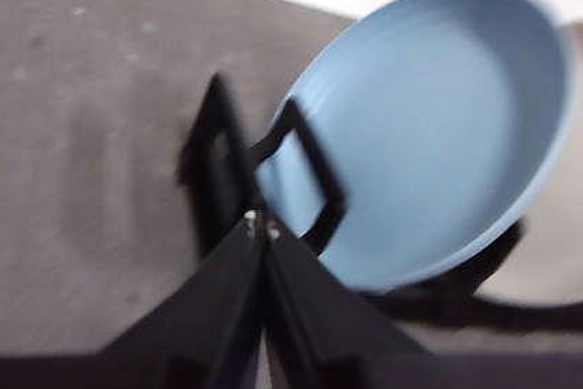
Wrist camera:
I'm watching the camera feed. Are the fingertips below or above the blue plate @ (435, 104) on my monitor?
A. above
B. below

B

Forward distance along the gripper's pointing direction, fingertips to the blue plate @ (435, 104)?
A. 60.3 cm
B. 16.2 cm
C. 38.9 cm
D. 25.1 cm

D

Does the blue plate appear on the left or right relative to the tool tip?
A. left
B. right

B

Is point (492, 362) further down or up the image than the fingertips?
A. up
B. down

B

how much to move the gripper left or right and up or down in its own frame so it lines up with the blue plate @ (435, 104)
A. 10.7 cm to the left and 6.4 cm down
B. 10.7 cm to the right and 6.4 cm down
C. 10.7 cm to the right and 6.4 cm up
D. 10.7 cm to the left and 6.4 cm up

B

